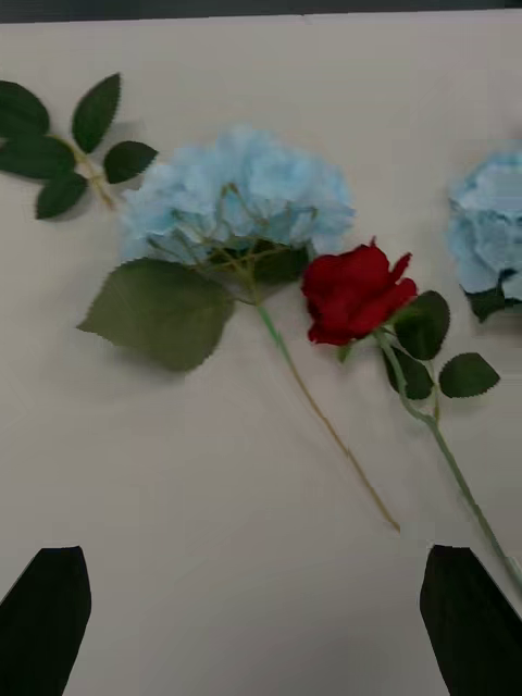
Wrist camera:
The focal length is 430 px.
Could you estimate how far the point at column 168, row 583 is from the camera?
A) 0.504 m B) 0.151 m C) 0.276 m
C
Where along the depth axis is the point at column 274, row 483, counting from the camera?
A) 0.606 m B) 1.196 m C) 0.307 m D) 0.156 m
C
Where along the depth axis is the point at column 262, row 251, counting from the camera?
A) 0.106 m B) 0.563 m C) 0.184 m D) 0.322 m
D
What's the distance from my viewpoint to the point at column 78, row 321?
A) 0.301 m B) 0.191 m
A
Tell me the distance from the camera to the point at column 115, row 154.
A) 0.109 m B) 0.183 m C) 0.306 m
C
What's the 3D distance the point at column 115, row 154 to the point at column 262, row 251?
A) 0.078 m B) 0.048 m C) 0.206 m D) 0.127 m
D
